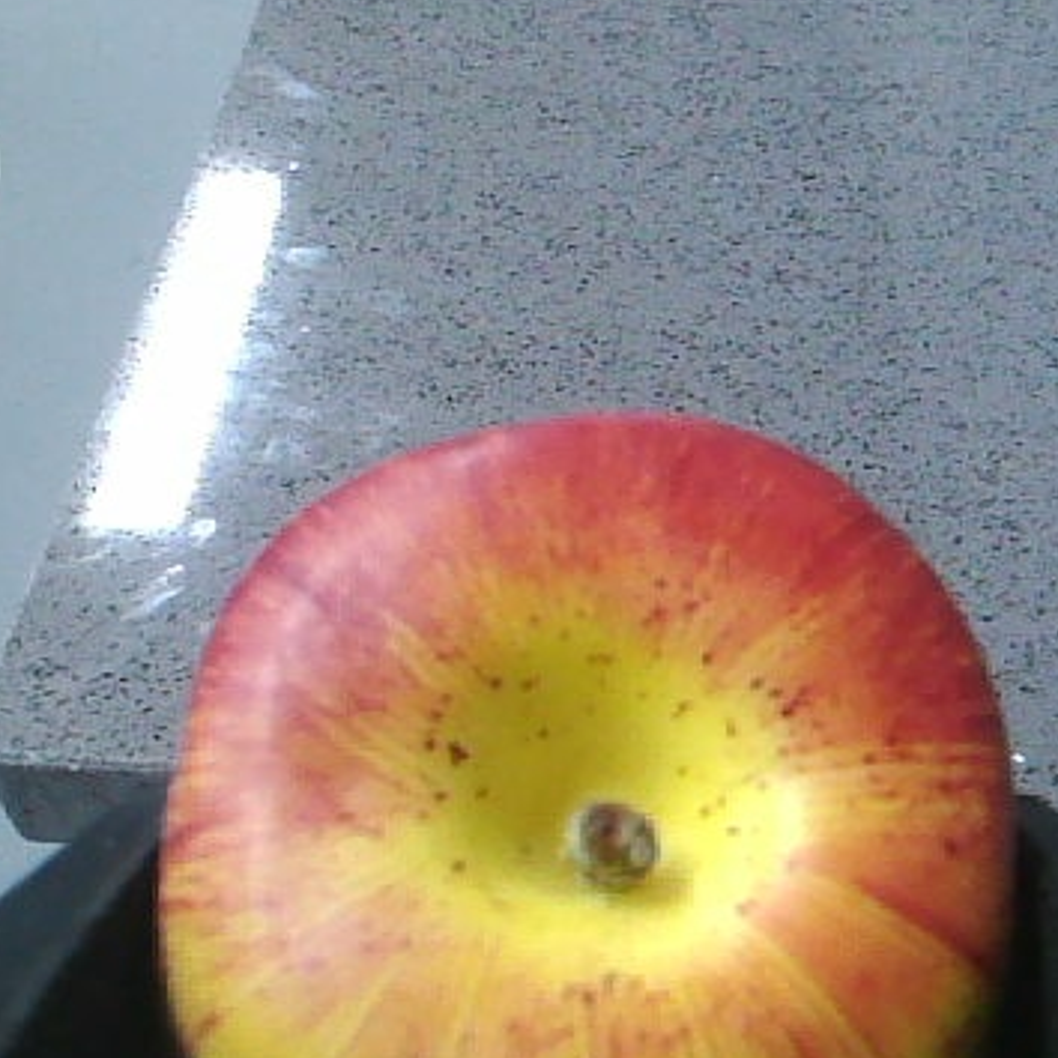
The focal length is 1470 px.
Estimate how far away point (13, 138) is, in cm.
202.5
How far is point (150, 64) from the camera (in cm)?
215.6
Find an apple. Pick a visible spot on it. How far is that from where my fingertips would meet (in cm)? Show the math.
Where the fingertips would meet: pixel (594, 896), depth ≈ 12.0 cm
Apple: pixel (587, 856), depth ≈ 9.8 cm
Ahead = object depth - fingertip depth = 9.8 - 12.0 = -2.2 cm
Right of the fingertips ≈ 0.0 cm
Down from the fingertips ≈ -0.8 cm
Total distance = sqrt(ahead^2 + right^2 + down^2) = sqrt((-2.2)^2 + 0.0^2 + (-0.8)^2) = 2.3 cm
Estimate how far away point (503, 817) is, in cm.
9.8
